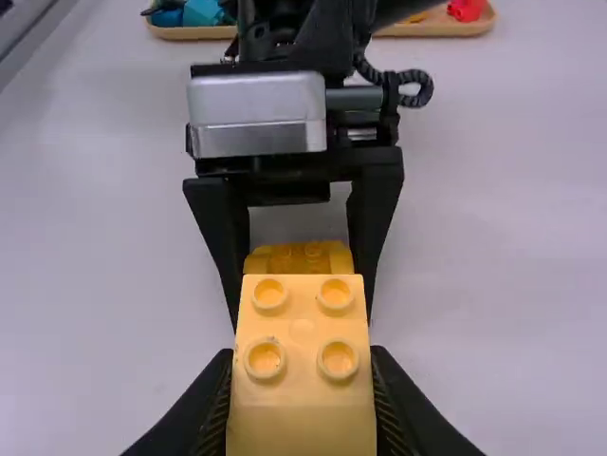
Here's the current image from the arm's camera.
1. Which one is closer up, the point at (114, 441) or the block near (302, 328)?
The block near (302, 328) is nearer.
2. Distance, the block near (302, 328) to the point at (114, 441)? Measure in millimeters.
About 138 mm, straight-line.
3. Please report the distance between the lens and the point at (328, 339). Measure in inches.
I'd say 3.4 in.
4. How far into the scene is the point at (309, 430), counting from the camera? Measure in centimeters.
7.9 cm, roughly.
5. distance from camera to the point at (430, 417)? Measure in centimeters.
It's 6.0 cm away.
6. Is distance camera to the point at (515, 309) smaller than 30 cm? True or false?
true
